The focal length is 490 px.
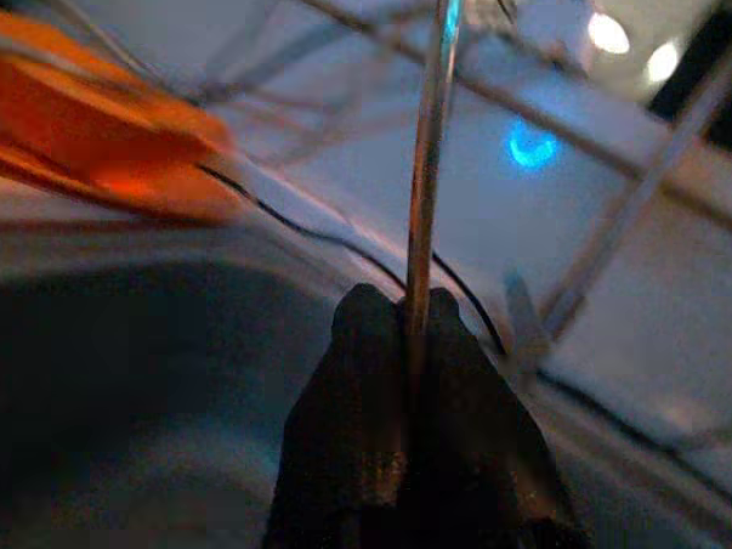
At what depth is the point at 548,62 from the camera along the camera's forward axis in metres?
0.385

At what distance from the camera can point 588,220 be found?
401mm

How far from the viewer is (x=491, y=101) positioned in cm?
41.4

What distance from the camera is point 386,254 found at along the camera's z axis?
0.461 metres

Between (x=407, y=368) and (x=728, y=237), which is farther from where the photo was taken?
(x=728, y=237)

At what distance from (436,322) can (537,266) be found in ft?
1.183

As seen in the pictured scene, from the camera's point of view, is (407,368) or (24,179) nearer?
(407,368)

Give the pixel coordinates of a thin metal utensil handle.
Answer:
[433, 168]

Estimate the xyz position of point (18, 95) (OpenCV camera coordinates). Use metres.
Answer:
(-0.188, -0.097, 0.261)

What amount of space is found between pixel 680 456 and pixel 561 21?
368 mm

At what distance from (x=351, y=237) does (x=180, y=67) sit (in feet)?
0.794

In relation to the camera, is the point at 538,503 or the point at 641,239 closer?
the point at 538,503

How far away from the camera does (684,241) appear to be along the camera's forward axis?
395mm

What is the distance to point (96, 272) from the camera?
9.41 inches

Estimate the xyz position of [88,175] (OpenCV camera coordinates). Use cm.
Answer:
(-17.6, -6.3, 30.5)

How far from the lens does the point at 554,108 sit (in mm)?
395

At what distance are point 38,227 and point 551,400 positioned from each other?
0.383 meters

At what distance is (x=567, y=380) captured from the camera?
0.429 metres
